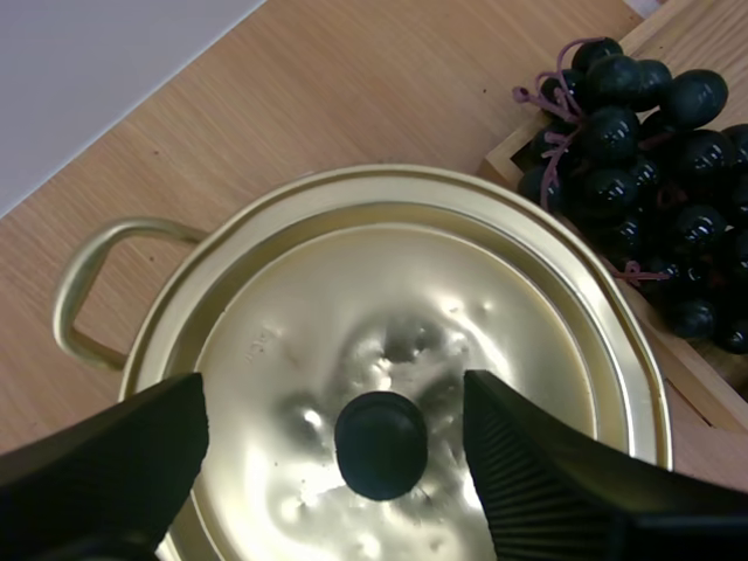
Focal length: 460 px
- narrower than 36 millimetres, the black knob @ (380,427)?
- Yes.
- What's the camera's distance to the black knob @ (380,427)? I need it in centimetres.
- About 11.6 centimetres from the camera.
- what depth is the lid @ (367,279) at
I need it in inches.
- It's about 6.0 inches away.
